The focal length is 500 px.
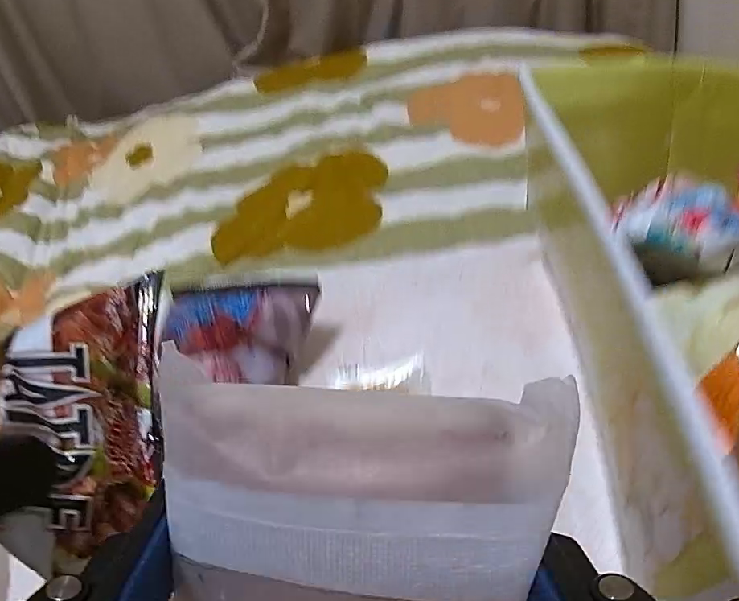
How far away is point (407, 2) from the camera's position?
116.6 centimetres

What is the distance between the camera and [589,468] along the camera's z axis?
24.3cm

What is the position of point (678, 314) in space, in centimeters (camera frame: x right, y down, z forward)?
(17.0, 0.2, 23.4)

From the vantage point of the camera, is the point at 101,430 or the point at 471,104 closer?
the point at 101,430

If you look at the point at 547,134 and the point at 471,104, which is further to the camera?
the point at 471,104

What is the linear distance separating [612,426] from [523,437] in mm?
173

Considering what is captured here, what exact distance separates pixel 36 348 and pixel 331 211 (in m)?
0.629

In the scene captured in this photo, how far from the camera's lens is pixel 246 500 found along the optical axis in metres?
0.086

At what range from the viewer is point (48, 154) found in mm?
1090

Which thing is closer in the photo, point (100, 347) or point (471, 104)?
point (100, 347)

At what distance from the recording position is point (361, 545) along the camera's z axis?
0.263 feet

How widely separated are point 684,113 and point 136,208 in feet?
2.934

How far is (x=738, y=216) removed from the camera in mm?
238

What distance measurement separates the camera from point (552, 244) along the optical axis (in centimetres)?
30.6

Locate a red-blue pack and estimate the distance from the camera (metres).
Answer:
(237, 325), 0.283 metres

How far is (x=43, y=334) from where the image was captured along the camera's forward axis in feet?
0.436

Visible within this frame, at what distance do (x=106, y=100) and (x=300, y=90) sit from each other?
0.780 meters

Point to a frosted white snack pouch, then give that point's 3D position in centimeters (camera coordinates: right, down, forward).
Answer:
(359, 463), at (-0.2, 2.8, 8.3)

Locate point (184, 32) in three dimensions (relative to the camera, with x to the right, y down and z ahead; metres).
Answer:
(-0.511, -0.792, 1.204)
